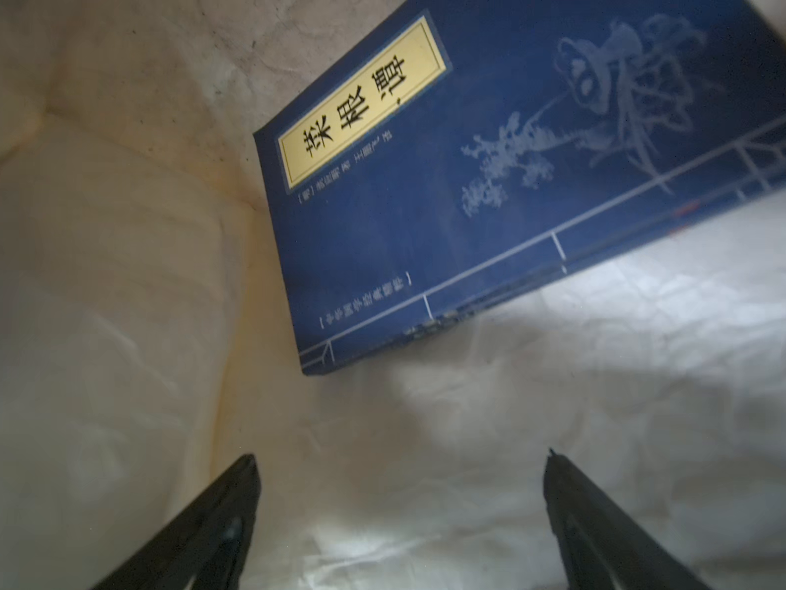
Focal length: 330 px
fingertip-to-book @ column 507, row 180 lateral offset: right by 0.035 m
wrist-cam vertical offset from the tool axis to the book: up by 0.068 m
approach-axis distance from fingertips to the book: 0.061 m
